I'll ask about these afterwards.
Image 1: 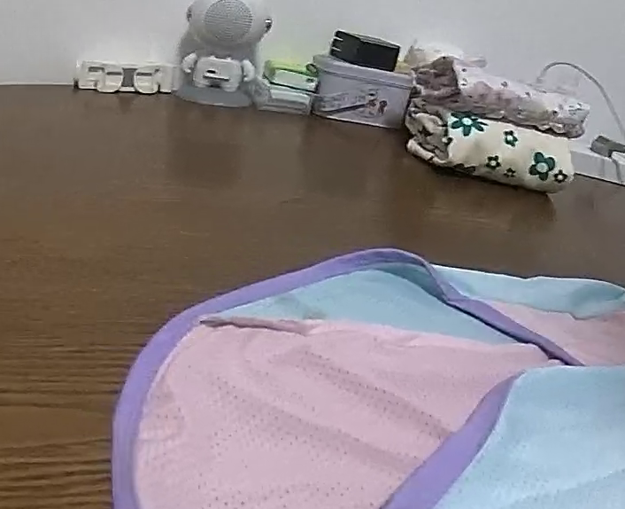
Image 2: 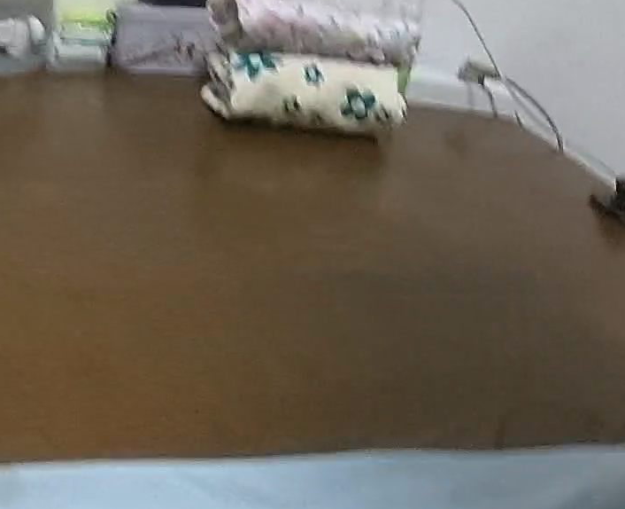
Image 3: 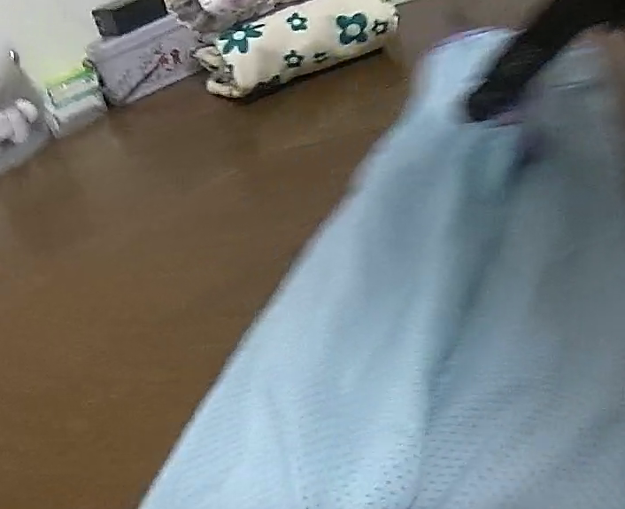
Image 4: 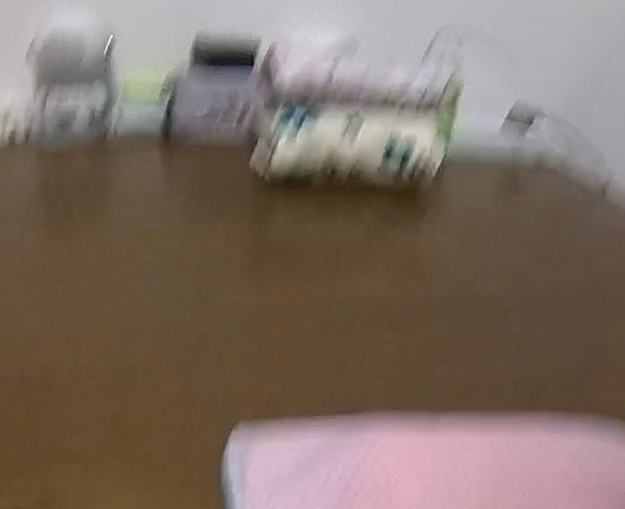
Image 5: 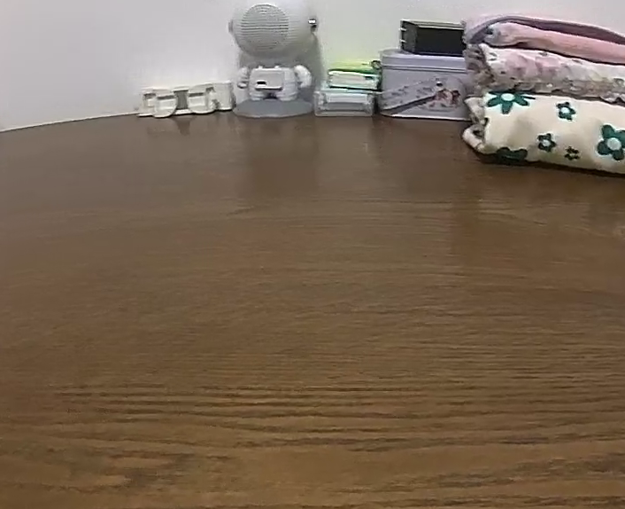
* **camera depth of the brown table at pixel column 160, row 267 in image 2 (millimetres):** 301
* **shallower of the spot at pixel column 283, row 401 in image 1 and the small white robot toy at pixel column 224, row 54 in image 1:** spot at pixel column 283, row 401 in image 1
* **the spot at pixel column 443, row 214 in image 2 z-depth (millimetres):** 431
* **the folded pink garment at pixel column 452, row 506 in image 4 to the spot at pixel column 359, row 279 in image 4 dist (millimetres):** 225
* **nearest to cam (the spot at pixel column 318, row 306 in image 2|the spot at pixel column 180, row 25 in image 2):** spot at pixel column 318, row 306 in image 2
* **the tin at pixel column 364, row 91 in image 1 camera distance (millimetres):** 713
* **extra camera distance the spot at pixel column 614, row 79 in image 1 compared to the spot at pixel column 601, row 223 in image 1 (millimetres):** 264
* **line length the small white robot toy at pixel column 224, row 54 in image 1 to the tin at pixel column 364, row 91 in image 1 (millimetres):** 154
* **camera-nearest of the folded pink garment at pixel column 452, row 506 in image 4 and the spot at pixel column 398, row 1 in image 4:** folded pink garment at pixel column 452, row 506 in image 4
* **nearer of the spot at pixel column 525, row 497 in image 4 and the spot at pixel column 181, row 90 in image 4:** spot at pixel column 525, row 497 in image 4
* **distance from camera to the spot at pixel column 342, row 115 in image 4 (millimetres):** 524
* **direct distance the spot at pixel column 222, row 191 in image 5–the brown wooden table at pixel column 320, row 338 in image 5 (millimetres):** 199
